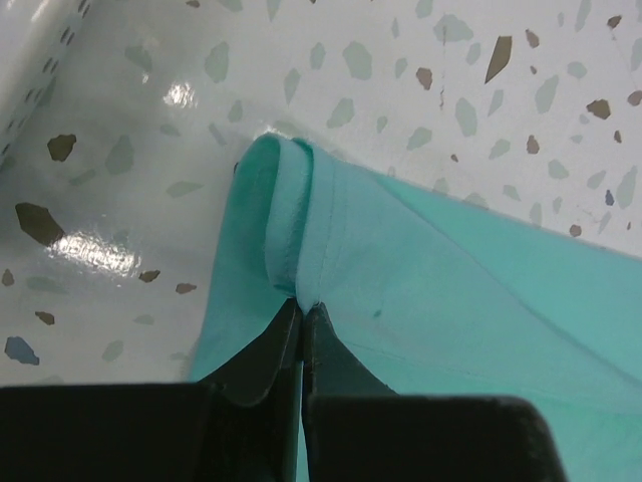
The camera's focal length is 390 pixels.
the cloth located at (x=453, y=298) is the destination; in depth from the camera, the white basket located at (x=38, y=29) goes farther
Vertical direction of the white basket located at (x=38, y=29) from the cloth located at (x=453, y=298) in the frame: up
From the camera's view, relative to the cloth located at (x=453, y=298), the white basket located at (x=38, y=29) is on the left.
